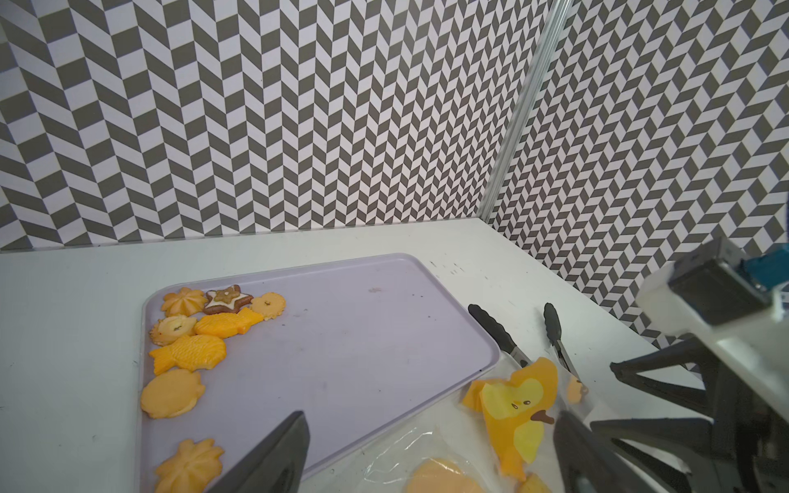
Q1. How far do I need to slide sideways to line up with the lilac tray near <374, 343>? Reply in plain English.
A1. Probably 54 mm left.

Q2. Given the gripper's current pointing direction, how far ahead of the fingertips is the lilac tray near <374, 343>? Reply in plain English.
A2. Something like 220 mm.

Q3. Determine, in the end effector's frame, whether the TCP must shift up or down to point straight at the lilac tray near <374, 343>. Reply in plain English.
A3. In the gripper frame, the vertical direction toward the lilac tray near <374, 343> is down.

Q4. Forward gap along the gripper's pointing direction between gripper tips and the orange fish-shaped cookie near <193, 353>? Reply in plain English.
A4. Around 150 mm to go.

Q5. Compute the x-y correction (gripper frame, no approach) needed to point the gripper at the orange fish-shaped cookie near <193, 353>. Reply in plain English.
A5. Move the gripper 228 mm left and 118 mm down.

